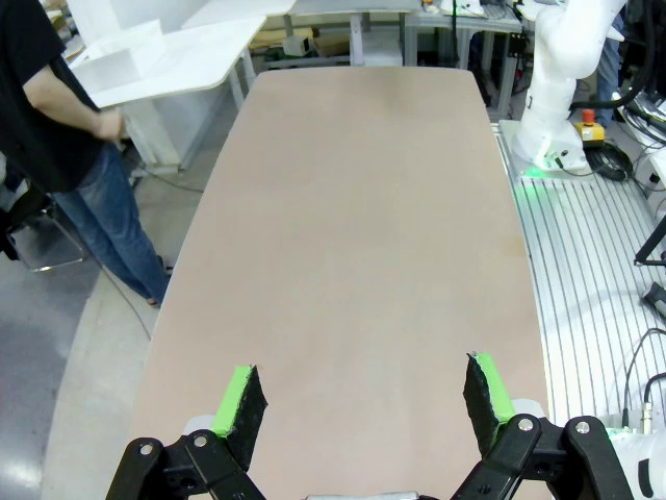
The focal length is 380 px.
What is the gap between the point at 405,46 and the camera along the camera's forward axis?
1.782 m

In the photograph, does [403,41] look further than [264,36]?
No

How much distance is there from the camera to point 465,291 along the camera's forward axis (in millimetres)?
554

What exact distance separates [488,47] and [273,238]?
7.091ft

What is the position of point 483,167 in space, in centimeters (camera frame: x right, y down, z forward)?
(29.9, -17.9, 70.3)

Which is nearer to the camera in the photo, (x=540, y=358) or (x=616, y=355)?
(x=540, y=358)

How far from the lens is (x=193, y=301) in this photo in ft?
1.925

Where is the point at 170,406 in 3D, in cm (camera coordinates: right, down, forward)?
(-24.0, 21.9, 48.7)

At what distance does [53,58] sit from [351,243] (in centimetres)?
85.6

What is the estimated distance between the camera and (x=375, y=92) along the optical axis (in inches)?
34.86

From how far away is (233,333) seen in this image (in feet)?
1.800

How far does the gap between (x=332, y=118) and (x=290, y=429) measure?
66.5cm

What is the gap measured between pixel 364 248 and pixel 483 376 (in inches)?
19.96

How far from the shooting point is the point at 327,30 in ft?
9.316

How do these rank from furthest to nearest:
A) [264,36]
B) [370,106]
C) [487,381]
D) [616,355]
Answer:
1. [264,36]
2. [370,106]
3. [616,355]
4. [487,381]

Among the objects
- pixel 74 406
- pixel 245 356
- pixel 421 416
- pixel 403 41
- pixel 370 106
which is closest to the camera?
pixel 421 416

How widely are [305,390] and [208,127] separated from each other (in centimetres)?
239.3

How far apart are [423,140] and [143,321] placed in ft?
4.872

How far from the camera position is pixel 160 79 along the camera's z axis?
43.70 inches

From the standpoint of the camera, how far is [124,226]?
1149mm

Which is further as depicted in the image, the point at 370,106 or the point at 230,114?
the point at 230,114

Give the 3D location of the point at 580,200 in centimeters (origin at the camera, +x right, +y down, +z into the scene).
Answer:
(62.8, -14.4, 81.7)

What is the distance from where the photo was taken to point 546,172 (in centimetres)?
86.9
